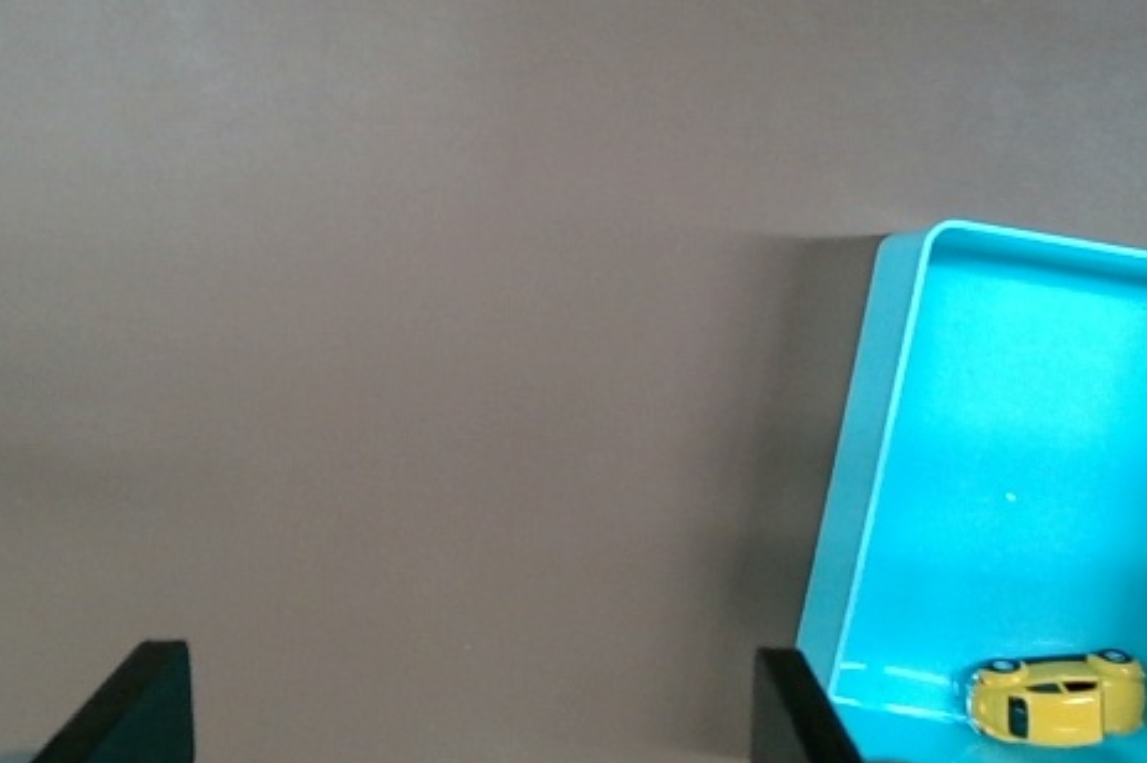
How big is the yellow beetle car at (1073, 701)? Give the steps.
Physical span ≈ 10.4 cm
Opposite edges: (967, 701), (1145, 701)
Span in the image = 1145 - 967 = 178 px
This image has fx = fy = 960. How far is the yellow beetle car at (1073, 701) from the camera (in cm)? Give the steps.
Distance from the camera = focal length × physical span / span in the image = 960 × 10.4 / 178 = 56.1 cm
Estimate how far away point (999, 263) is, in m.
0.572
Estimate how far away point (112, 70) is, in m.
0.576
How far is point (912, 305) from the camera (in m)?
0.462
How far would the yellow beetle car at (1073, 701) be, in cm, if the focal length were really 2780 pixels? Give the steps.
Distance from the camera = focal length × physical span / span in the image = 2780 × 10.4 / 178 = 162.4 cm
